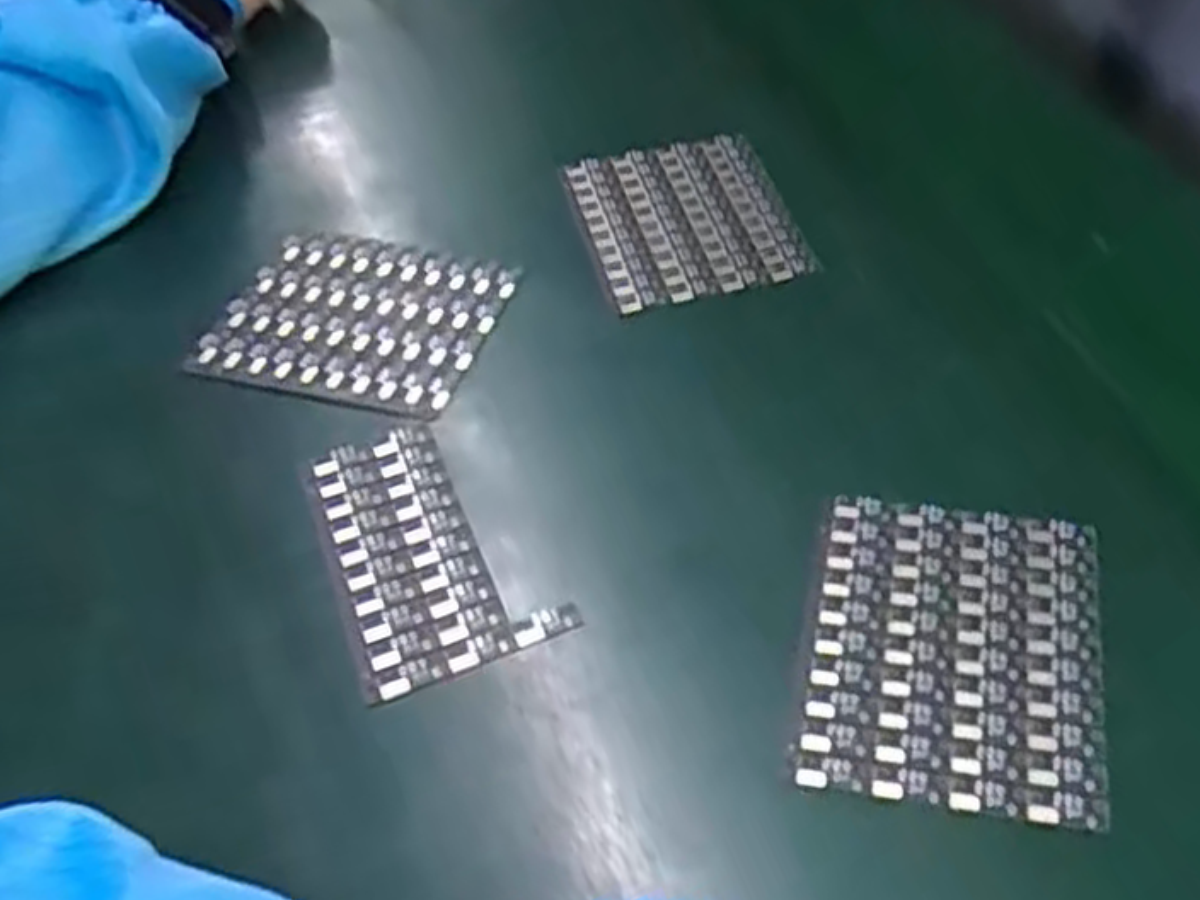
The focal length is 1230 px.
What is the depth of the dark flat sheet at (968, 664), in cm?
35.0
